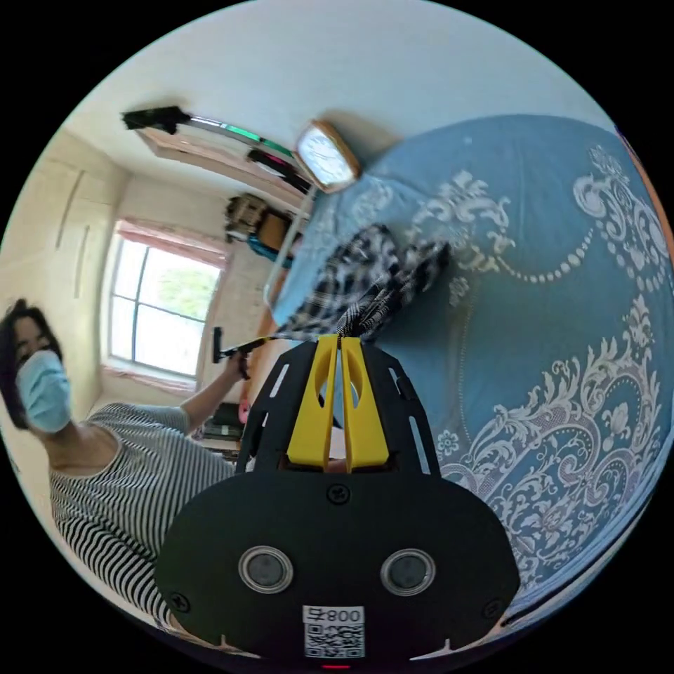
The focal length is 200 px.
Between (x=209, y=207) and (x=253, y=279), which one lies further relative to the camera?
(x=253, y=279)

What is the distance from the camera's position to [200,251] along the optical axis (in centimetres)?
268.7

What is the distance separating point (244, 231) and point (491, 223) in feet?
9.66

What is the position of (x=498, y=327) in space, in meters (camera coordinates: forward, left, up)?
(0.281, -0.289, 0.026)

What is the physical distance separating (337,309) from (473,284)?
0.47 m

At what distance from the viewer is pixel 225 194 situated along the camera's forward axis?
213.4cm

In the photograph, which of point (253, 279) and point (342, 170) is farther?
point (253, 279)

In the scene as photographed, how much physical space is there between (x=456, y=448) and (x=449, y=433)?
33 millimetres

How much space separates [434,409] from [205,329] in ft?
13.97

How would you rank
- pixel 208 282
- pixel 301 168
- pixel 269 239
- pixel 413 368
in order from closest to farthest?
pixel 413 368
pixel 301 168
pixel 269 239
pixel 208 282

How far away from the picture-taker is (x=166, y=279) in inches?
110.39

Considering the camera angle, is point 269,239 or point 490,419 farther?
point 269,239

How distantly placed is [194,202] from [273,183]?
159.0 centimetres

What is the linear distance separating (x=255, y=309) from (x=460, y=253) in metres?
3.83

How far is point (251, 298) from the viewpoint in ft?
11.68

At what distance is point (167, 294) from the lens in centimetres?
294.7

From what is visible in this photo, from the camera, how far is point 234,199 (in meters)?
2.18

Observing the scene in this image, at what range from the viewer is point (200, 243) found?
255.5cm

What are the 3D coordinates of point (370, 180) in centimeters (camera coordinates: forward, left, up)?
(73.5, -16.1, 75.6)

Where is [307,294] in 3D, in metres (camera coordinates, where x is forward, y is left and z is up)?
(1.014, 0.149, 0.250)

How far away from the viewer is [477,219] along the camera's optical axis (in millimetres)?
328

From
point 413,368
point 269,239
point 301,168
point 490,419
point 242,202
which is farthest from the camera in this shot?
point 269,239

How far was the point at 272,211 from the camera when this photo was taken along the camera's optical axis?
8.181 feet
